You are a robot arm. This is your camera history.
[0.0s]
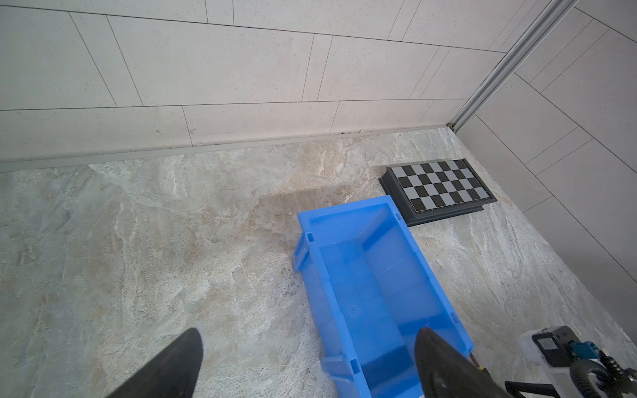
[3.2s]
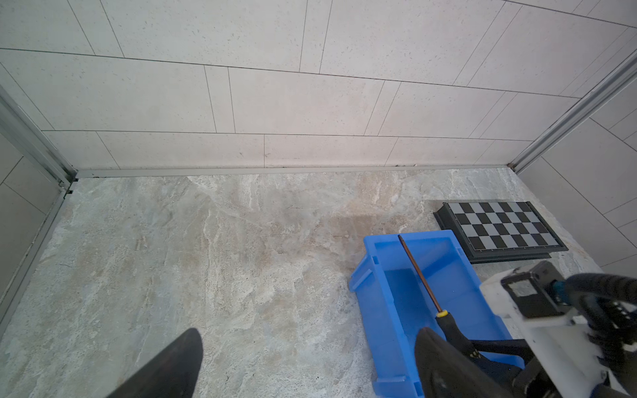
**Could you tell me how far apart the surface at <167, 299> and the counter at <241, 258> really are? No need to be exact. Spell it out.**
Twelve centimetres

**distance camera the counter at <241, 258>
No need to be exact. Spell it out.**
Thirty-nine centimetres

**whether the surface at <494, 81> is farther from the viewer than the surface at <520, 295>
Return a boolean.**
True

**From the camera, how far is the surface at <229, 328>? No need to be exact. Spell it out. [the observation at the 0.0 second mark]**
Thirty-one centimetres

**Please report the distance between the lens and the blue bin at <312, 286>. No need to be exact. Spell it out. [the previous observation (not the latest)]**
Thirty-three centimetres

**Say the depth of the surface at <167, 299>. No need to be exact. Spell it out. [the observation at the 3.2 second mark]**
Thirty-four centimetres

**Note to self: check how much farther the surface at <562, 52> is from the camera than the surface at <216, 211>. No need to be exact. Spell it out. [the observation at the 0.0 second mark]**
Seventeen centimetres

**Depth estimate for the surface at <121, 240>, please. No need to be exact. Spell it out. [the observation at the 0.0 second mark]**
Thirty-three centimetres

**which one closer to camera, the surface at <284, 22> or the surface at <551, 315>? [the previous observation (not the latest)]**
The surface at <284, 22>

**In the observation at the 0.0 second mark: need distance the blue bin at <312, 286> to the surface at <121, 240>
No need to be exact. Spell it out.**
Twenty-nine centimetres

